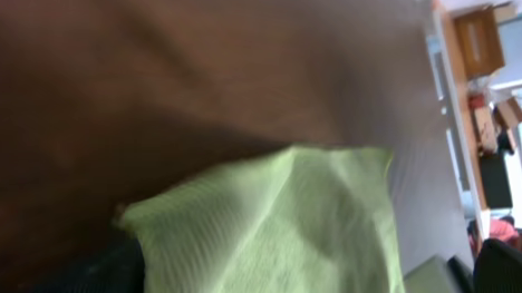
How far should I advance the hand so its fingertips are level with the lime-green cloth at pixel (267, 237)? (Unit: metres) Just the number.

0.069

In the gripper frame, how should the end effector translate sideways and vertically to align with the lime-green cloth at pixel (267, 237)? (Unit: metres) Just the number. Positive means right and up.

-0.019, -0.057

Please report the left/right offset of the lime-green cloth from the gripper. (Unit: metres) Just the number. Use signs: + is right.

-0.019

